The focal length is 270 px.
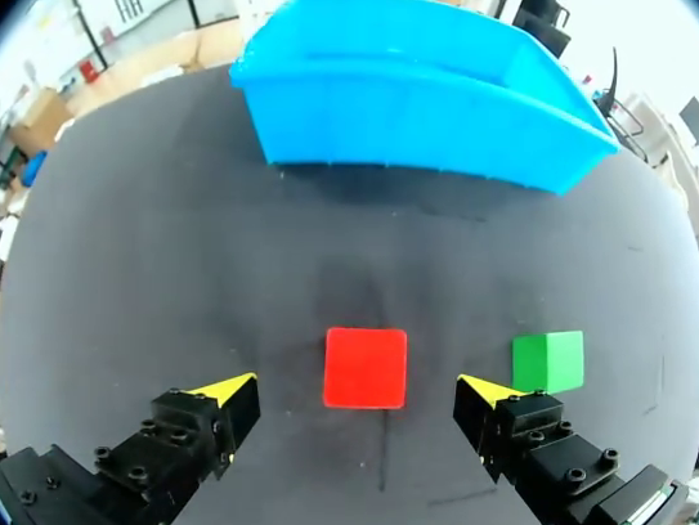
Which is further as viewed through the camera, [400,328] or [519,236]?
[519,236]

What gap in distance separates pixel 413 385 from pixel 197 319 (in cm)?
11.4

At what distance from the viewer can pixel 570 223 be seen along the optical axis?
155mm

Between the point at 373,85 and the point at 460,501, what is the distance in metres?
0.211

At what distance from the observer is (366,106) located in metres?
0.115

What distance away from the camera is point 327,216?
0.145 metres

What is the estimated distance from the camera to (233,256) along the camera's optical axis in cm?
13.6

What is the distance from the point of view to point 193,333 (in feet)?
0.397

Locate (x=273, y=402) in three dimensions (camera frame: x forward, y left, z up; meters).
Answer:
(0.112, 0.036, -0.065)

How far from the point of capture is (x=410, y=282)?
134mm

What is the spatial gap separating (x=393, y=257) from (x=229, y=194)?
0.337ft

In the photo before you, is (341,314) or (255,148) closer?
(341,314)

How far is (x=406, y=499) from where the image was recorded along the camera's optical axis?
0.095 meters

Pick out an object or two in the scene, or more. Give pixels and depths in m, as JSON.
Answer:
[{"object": "blue box", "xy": [422, 131], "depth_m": 0.129}]

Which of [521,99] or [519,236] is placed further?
[519,236]

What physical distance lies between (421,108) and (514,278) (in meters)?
0.106

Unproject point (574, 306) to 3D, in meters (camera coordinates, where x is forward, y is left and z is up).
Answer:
(0.133, -0.149, -0.027)

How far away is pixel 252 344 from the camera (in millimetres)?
121
